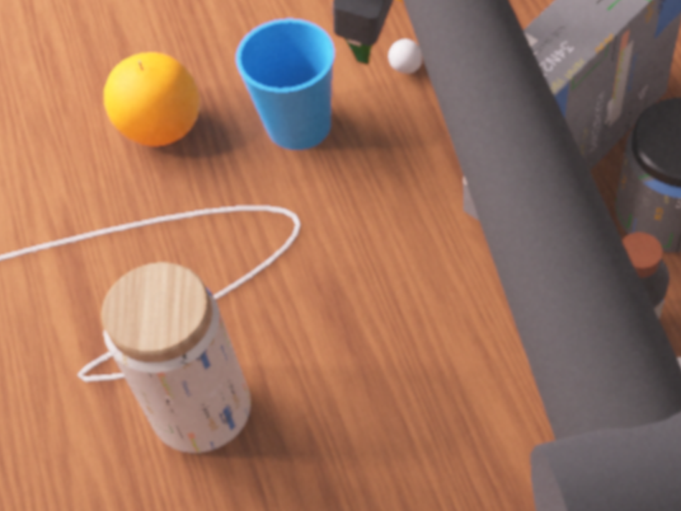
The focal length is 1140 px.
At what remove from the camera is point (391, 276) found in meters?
0.93

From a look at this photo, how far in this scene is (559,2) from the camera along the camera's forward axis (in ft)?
2.85

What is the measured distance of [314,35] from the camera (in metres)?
0.98

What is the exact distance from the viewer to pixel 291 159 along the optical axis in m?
1.01

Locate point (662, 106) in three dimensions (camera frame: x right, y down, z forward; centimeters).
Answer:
(25.0, -11.7, 87.7)

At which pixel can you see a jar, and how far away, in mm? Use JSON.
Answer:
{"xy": [678, 172], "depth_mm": 840}

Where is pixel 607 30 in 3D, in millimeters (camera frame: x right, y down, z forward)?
(200, -169, 850)

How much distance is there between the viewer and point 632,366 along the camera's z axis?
0.34 meters

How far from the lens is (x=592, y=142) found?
3.075 ft

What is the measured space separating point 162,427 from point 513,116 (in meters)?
0.47

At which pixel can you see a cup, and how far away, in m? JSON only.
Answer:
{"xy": [286, 66], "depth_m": 1.011}

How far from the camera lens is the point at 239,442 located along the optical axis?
862mm

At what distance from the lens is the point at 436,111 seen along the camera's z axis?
3.362 feet

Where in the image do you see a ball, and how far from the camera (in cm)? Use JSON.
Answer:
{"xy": [406, 56], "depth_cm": 102.9}
